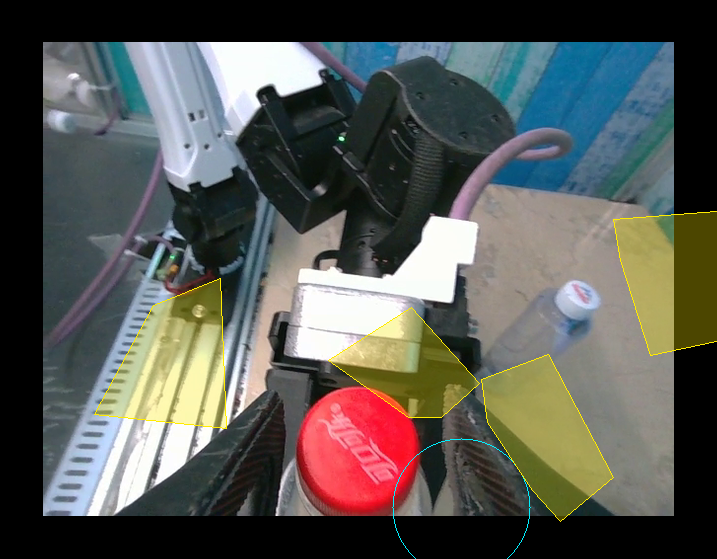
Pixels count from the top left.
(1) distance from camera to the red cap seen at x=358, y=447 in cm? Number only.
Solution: 8
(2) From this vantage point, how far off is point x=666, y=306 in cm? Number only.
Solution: 60
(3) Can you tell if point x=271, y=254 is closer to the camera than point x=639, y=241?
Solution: Yes
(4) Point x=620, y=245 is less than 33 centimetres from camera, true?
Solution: No
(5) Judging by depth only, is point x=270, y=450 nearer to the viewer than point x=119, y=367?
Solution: Yes
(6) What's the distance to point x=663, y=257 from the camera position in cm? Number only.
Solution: 68
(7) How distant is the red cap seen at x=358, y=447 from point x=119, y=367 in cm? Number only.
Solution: 43
